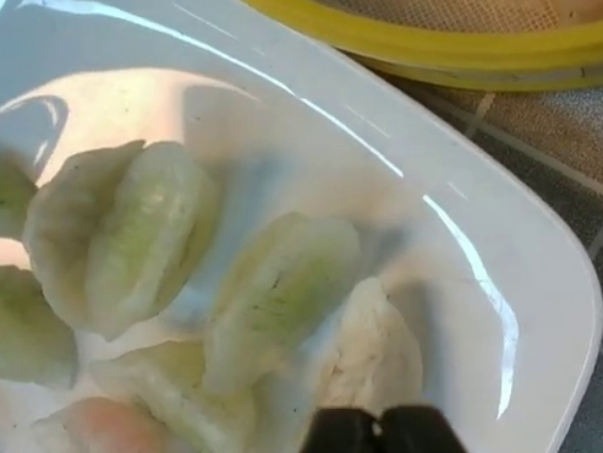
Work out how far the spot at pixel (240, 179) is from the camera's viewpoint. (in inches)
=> 13.7 inches
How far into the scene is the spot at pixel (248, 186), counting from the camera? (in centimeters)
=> 34.7 centimeters
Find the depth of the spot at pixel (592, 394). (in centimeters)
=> 32.4 centimeters
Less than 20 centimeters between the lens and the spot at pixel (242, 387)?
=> no
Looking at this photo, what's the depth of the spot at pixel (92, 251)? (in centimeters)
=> 34.2 centimeters
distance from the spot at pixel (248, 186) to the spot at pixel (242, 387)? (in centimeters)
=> 6.3 centimeters
